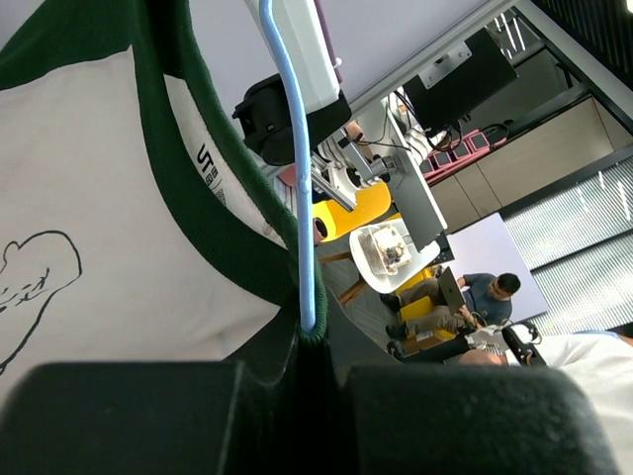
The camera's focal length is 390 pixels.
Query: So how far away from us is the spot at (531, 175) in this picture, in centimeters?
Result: Maybe 416.0 cm.
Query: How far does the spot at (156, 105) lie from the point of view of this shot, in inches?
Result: Its depth is about 7.3 in.
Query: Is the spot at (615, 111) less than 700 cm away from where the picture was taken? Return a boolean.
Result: true
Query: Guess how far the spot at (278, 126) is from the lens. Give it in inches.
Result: The camera is 18.3 in from the spot at (278, 126).
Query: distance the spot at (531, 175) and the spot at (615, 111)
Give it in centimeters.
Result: 95.9 cm or so.
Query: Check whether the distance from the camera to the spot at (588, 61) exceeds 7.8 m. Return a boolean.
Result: false
